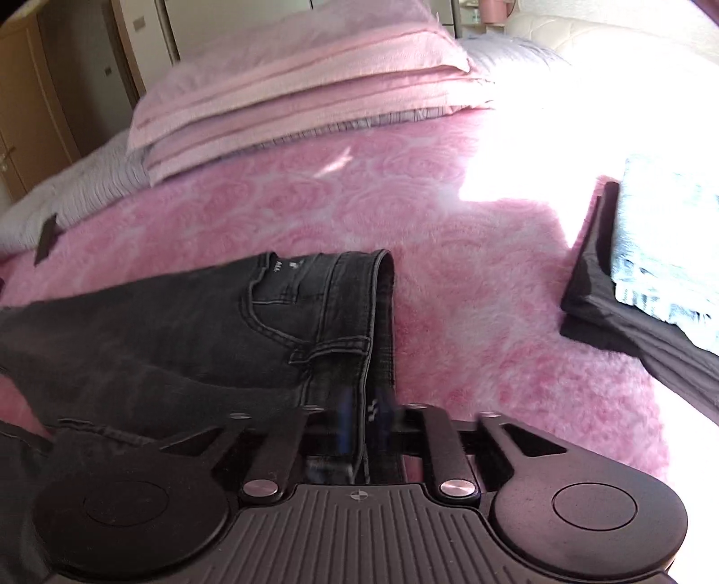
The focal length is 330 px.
### I need the depth offset of the spot at (401, 104) relative to the spot at (223, 429), please. [inches] A rough figure will do.
Around 20 in.

### How far is the spot at (252, 82) to the spot at (524, 507), in inches? A rough figure will do.
Around 30 in.

### Estimate depth: the spot at (252, 82). [inches] A rough figure will do.
Around 22 in.

### Please determine whether the spot at (295, 176) is closer to the camera than the spot at (579, 486).
No.

### what depth is the spot at (524, 507) at
[inches] A rough figure will do.
Around 2 in.

### From the spot at (579, 486), how far is the spot at (223, 429), in inches? A rough figure will do.
Around 3 in.

### Can you tell if the spot at (395, 565) is more than 3 in away from the camera?
No.

### distance from the spot at (401, 104) to the spot at (295, 176), in inches? A rough figure will do.
Around 11 in.

